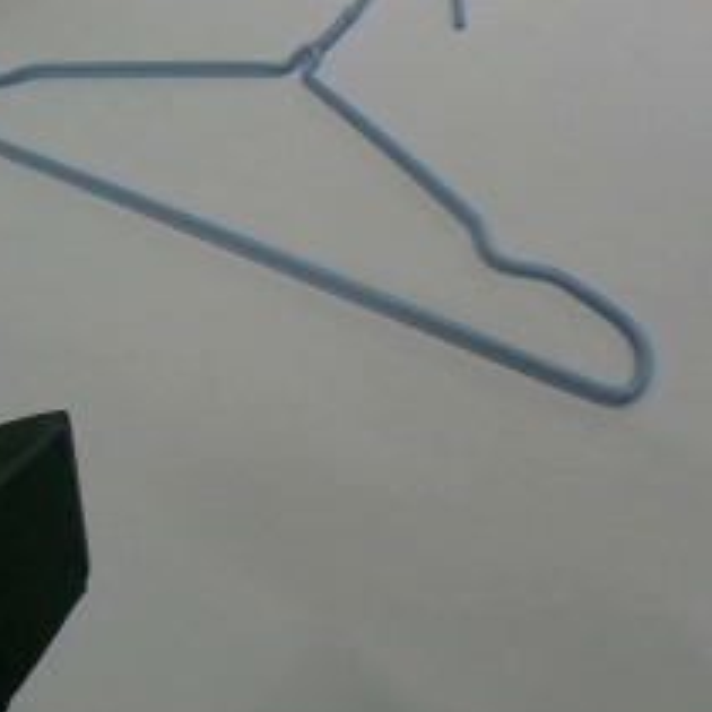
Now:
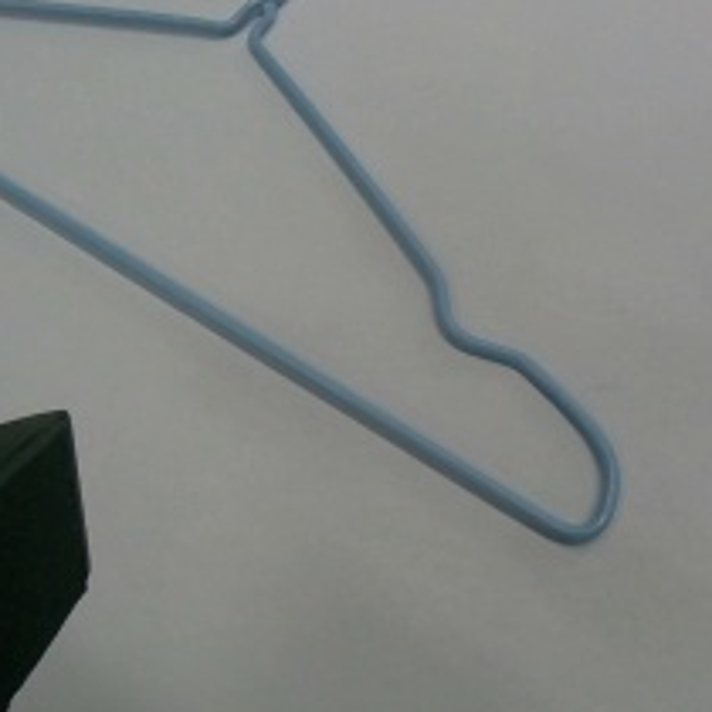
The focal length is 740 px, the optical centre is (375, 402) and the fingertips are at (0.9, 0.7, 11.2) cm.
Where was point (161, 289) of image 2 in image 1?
[241, 248]
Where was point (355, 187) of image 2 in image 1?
[399, 166]
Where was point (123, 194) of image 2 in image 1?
[204, 187]
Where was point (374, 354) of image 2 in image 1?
[428, 280]
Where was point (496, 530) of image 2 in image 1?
[547, 399]
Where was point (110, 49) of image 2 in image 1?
[187, 90]
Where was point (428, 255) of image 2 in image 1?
[465, 204]
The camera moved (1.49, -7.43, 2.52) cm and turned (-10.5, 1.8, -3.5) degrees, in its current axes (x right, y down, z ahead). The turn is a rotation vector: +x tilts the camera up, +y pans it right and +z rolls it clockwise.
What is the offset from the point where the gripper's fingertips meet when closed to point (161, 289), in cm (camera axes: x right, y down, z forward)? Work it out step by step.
Match in image 1: (241, 248)
Lens distortion: small
Without the rotation = (241, 248) rotated by (10.5, -1.8, 3.5) degrees = (223, 88)
Parallax in y = 88 - 289 = -201 px
Pixels from centre = 88 - 402 = -314 px
Depth = (focal length * move down - pixels from centre * move ahead) / parallax = (740 * (-7.43) - (-314) * 2.52) / (-201) = (-5498.2 - (-791.28)) / (-201) = -4706.92 / (-201) = 23.4 cm
Right of the camera = (x - centre x) * depth / focal length = (161 - 375) * 23.4 / 740 = -6.8 cm
Down from the camera = (y - centre y) * depth / focal length = (289 - 402) * 23.4 / 740 = -3.6 cm
Offset = (right, down, depth) - fingertips = (-6.8, -3.6, 23.4) - (0.9, 0.7, 11.2) = (-7.7, -4.3, 12.2) cm
Would closing now pinch that exact spot? no
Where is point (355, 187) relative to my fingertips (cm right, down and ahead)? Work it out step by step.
Match in image 1: (399, 166)
Lens distortion: small
Without the rotation = (399, 166) rotated by (10.5, -1.8, 3.5) degrees = (397, 7)
Parallax in y = 7 - 187 = -180 px
Pixels from centre = 7 - 402 = -395 px
Depth = (focal length * move down - pixels from centre * move ahead) / parallax = (740 * (-7.43) - (-395) * 2.52) / (-180) = (-5498.2 - (-995.4)) / (-180) = -4502.8 / (-180) = 25.0 cm
Right of the camera = (x - centre x) * depth / focal length = (355 - 375) * 25.0 / 740 = -0.7 cm
Down from the camera = (y - centre y) * depth / focal length = (187 - 402) * 25.0 / 740 = -7.3 cm
Offset = (right, down, depth) - fingertips = (-0.7, -7.3, 25.0) - (0.9, 0.7, 11.2) = (-1.6, -8.0, 13.8) cm
Would closing now pinch that exact spot? no
